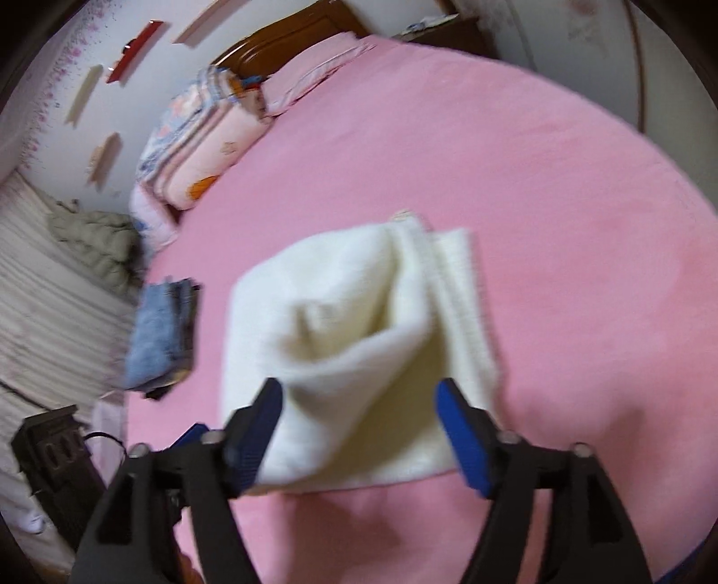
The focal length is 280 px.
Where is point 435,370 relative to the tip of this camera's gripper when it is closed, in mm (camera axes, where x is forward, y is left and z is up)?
(104, -67, -18)

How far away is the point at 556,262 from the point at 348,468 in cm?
28.9

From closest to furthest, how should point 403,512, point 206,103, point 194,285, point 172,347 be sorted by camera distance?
point 403,512 < point 172,347 < point 194,285 < point 206,103

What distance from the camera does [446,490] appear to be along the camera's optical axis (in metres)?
0.191

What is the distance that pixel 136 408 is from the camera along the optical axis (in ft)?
2.417

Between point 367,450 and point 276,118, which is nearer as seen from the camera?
point 367,450

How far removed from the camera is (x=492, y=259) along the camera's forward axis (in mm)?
263

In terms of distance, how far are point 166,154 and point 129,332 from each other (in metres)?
1.490

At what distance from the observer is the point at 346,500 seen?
0.231 m

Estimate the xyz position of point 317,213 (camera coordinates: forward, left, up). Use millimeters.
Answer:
(481, 78, 176)

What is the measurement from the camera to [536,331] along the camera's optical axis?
0.209m

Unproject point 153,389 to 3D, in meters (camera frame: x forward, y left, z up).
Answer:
(0.552, 0.546, -0.214)

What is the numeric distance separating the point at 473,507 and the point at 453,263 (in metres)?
0.237

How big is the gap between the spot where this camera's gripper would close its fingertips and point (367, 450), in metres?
0.145

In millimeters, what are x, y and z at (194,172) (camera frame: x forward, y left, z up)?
(1005, 779, 643)

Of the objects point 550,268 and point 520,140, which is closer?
point 550,268

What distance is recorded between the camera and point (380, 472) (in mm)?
222

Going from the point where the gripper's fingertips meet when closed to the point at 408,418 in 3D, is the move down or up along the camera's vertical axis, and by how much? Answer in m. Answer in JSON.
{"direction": "down", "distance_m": 0.061}

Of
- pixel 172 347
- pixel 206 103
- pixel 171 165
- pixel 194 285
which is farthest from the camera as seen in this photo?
pixel 171 165

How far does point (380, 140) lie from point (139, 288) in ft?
7.816

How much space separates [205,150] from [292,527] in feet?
4.428

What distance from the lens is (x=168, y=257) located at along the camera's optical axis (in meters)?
1.095

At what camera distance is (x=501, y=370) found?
8.50 inches

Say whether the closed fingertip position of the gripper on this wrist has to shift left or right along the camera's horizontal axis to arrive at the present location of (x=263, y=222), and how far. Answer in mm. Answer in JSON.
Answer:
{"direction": "left", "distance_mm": 227}

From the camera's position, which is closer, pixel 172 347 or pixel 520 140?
pixel 520 140

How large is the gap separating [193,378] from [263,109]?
1309 millimetres

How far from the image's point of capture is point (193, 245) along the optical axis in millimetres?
881
